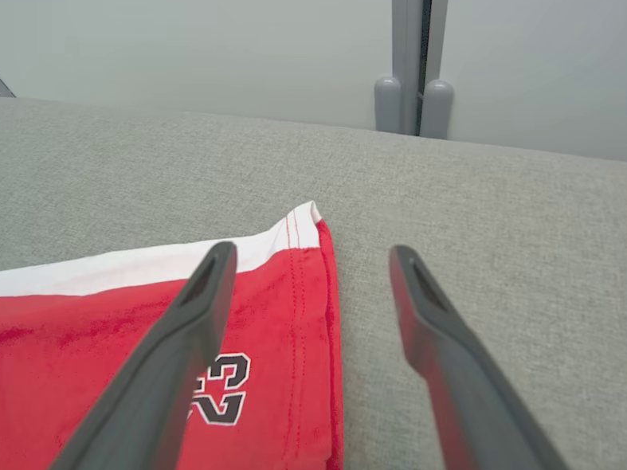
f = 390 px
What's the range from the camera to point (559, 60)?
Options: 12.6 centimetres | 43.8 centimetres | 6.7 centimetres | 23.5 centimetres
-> 43.8 centimetres
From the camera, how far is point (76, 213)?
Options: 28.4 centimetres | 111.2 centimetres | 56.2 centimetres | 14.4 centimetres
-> 28.4 centimetres
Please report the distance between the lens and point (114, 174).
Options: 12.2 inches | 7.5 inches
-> 12.2 inches
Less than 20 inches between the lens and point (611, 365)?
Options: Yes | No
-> Yes
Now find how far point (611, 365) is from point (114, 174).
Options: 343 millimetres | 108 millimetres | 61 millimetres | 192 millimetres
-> 343 millimetres
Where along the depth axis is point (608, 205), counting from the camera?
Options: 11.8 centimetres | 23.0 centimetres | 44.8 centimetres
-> 23.0 centimetres
